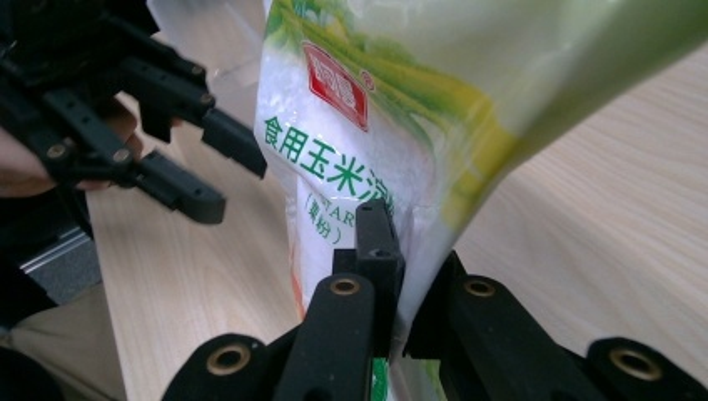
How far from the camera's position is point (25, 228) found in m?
1.140

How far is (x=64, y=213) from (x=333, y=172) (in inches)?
57.48

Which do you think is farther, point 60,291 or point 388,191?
point 60,291

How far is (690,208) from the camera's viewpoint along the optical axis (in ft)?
0.705

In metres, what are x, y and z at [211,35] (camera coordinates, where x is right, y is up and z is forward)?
(-0.146, 0.169, 0.371)

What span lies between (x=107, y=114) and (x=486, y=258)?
0.236 metres

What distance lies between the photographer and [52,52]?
17.4 cm

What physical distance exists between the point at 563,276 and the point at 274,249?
18.0 cm

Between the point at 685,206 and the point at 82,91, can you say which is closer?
the point at 82,91

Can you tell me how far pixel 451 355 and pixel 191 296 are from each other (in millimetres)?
216

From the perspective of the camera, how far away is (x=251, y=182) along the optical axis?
293 millimetres

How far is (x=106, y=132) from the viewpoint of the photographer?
0.523 feet

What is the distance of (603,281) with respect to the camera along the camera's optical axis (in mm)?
199

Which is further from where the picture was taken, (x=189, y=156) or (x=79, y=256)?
(x=79, y=256)

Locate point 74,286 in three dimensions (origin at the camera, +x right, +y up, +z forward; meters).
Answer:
(-0.834, -0.258, 1.076)

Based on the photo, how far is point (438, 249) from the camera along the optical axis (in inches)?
2.76

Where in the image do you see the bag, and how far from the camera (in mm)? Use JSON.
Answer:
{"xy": [359, 126], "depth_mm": 108}

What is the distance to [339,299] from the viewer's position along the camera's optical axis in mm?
65
